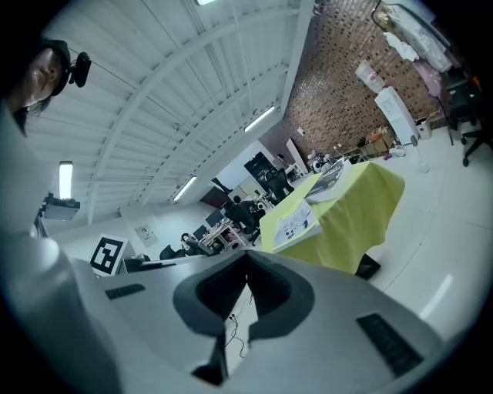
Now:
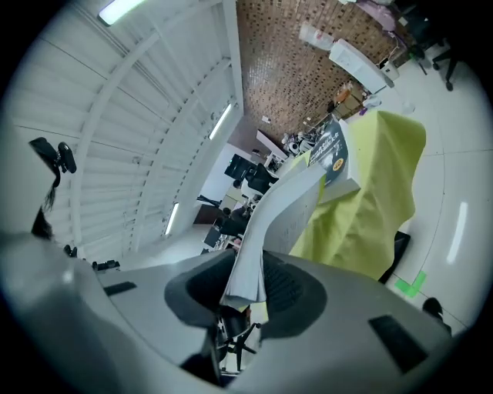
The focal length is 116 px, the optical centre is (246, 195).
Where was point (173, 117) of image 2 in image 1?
[221, 101]
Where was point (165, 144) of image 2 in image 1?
[205, 121]
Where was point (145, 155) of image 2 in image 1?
[185, 124]
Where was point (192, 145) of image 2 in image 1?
[227, 130]
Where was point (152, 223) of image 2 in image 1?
[166, 186]
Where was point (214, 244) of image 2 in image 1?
[214, 224]
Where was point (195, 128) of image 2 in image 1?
[235, 117]
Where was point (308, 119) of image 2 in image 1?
[339, 145]
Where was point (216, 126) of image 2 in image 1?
[254, 122]
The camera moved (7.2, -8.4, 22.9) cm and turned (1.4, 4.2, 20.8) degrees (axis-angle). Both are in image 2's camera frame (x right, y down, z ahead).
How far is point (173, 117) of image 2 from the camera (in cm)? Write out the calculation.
Match in image 1: (221, 101)
Lens distortion: too large to triangulate
Estimated depth ≈ 191.1 cm
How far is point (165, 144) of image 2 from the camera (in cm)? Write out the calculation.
Match in image 1: (205, 121)
Lens distortion: too large to triangulate
Estimated depth ≈ 204.2 cm
